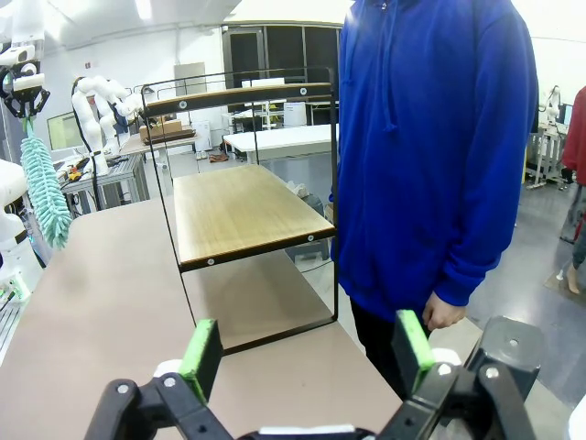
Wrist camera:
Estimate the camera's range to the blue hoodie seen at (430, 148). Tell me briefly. Roughly 42.1 cm.
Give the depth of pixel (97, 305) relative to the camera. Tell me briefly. Roughly 55.1 cm.
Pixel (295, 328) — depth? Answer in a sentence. That's 48.0 cm.
